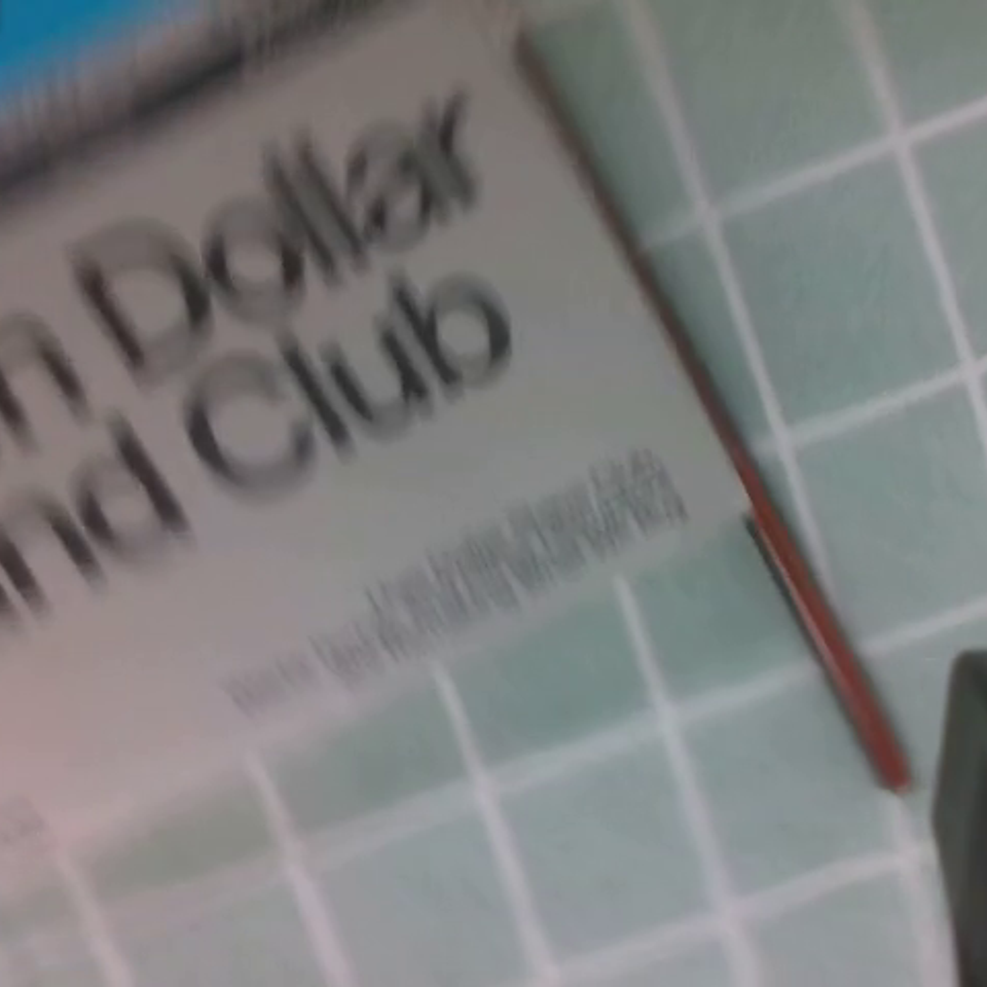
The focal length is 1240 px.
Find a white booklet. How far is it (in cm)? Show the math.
Position in the image: (295, 395)
Edge pixels: (57, 171), (335, 715)
Size in pixels = √((335 - 57)² + (715 - 171)²) = 611 px
True size ≈ 10.4 cm
Distance from the camera = focal length · true size / size in pixels = 1240 · 10.4 / 611 = 21.1 cm
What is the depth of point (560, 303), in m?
0.218
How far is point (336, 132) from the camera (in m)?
0.211
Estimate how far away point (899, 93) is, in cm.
24.5
